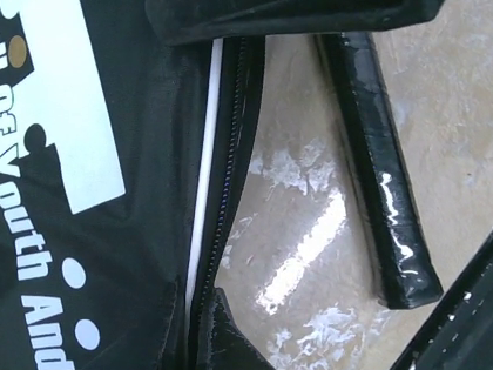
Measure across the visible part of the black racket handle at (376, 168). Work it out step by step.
Real size ≈ 2.4 cm
Edge pixels: (354, 175), (402, 161)
Size in pixels = sqrt((402 - 354)^2 + (175 - 161)^2) = 50 px
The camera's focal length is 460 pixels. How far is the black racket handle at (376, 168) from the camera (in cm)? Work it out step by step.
Depth = focal length * real size / size in pixels = 460 * 2.4 / 50 = 22.1 cm
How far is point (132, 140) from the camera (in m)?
0.150
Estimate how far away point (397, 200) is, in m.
0.219
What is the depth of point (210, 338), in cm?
9.8
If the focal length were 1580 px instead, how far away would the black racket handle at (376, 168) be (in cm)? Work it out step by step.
Depth = focal length * real size / size in pixels = 1580 * 2.4 / 50 = 75.8 cm
